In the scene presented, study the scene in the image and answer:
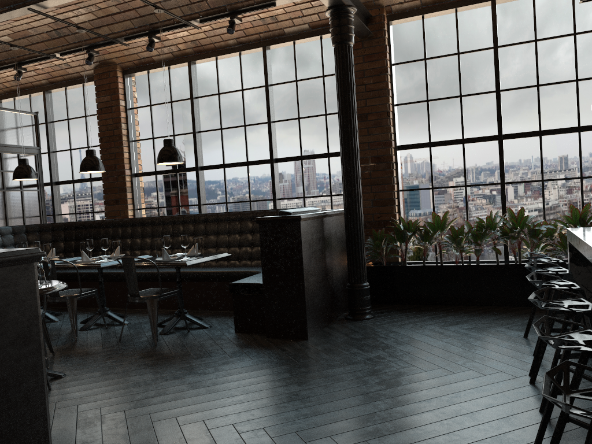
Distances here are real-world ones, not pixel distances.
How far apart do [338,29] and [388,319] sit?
3.04 m

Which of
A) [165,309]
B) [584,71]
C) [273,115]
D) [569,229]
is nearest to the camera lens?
[569,229]

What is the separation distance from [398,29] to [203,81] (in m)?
2.88

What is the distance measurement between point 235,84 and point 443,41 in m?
2.89

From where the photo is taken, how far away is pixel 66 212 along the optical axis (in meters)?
8.72

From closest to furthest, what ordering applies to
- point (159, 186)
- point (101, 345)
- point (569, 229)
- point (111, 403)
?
1. point (111, 403)
2. point (569, 229)
3. point (101, 345)
4. point (159, 186)

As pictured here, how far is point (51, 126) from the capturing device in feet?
28.7

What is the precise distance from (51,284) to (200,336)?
5.27ft

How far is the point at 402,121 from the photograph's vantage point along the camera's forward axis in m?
6.42

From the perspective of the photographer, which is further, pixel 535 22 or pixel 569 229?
pixel 535 22

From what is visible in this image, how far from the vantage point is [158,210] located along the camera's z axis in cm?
796

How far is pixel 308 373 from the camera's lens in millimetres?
3791

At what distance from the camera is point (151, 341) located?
5.05 meters

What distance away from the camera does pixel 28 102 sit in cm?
892

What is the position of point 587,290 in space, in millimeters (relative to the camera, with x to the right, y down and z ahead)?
(2425, 570, 4263)

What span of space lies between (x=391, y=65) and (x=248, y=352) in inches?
156

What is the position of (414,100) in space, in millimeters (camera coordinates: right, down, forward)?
(1465, -1501, 6354)

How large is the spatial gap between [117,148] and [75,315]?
3392 mm

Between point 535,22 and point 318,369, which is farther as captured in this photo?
point 535,22

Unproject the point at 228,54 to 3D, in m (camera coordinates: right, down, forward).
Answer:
(-0.96, -2.37, 7.26)

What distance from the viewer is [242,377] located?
3.81m

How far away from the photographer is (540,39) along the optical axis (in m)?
5.76
